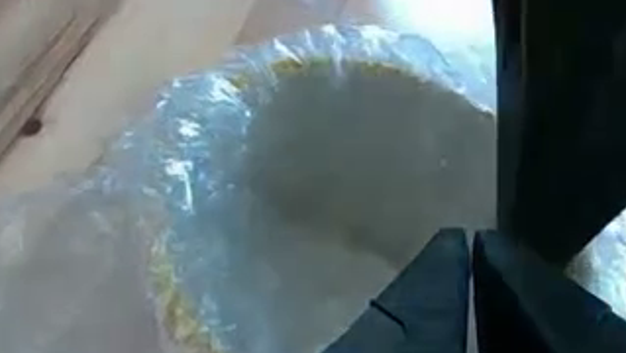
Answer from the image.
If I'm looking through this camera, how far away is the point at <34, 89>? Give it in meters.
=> Approximately 0.249 meters.
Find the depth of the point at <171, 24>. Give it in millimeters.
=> 293 millimeters, roughly.
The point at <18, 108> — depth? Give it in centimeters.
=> It's about 24.2 centimeters away.
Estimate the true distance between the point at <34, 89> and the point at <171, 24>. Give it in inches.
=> Just about 2.7 inches.
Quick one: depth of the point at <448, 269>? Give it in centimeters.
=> Approximately 8.6 centimeters.
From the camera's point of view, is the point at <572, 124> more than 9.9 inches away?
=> No.
